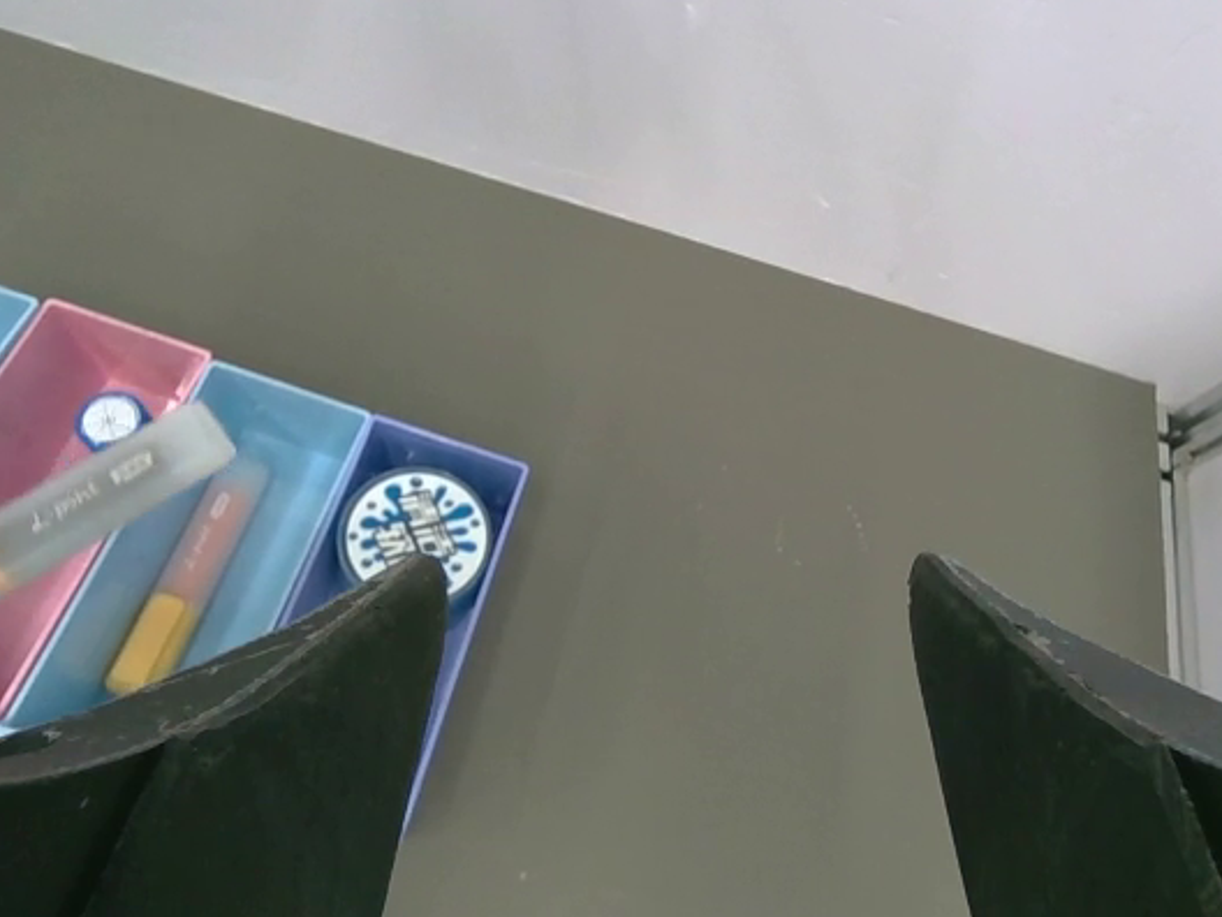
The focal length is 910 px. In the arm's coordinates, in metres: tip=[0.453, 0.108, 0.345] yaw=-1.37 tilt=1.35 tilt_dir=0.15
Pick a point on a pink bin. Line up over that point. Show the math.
Pink bin: pixel (75, 355)
Going straight down, the gripper lands at: (521, 793)
Offset right in the image ~ -0.224 m
Offset up in the image ~ 0.177 m
Image right, in the arm's axes = (cos(yaw), sin(yaw)) = (cos(-1.37), sin(-1.37)) = (0.199, -0.980)
Image up, in the arm's axes = (-sin(yaw), cos(yaw)) = (0.980, 0.199)
Move = offset right * image right + offset up * image up = -0.224 * (0.199, -0.980) + 0.177 * (0.980, 0.199) = (0.129, 0.255) m
Target = tip + move = (0.453, 0.108) + (0.129, 0.255) = (0.582, 0.363) m
Length of the move = sqrt(0.129**2 + 0.255**2) = 0.286 m
Lined up to begin with (within 0.02 m)? 0.286 >= 0.02, so no
